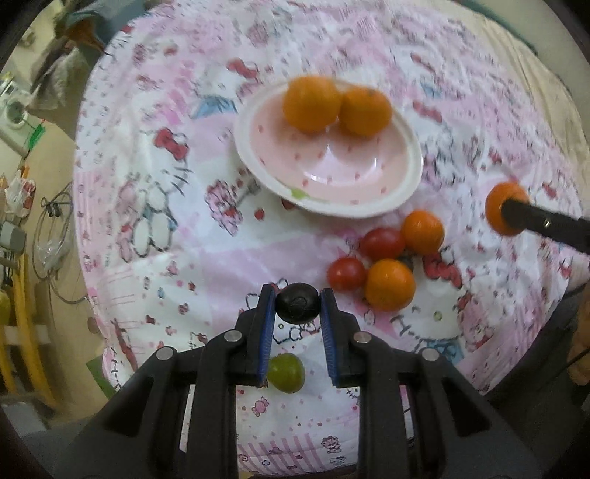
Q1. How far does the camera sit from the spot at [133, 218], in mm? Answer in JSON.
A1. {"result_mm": 173}

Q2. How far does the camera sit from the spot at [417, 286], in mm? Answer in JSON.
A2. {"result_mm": 188}

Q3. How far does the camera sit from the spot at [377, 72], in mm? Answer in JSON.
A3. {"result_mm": 266}

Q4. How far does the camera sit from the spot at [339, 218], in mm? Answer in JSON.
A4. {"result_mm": 203}

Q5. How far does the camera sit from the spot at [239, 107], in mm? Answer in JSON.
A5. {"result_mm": 227}

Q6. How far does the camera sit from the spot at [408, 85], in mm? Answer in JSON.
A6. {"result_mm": 259}

